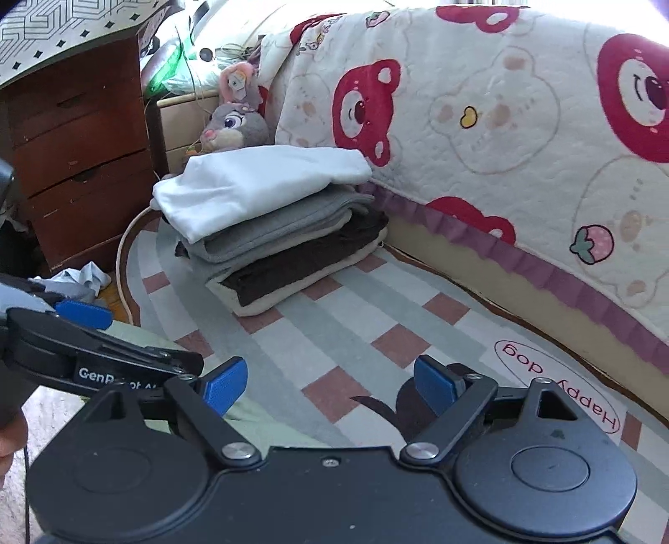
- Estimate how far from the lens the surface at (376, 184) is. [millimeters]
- 670 millimeters
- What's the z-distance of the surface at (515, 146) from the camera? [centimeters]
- 40.0 centimeters
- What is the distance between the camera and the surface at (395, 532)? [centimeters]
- 3.8 centimeters
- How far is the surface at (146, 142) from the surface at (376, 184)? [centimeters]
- 55.9 centimeters
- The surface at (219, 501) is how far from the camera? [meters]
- 0.043 meters
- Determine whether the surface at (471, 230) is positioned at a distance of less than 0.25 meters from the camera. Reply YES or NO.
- NO
